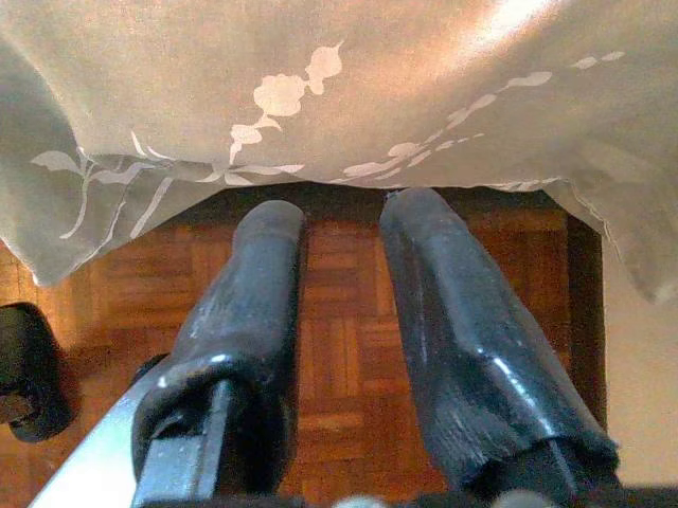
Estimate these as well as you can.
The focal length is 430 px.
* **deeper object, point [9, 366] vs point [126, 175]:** Point [9, 366]
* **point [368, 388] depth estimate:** 691 mm
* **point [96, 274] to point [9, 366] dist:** 158 mm
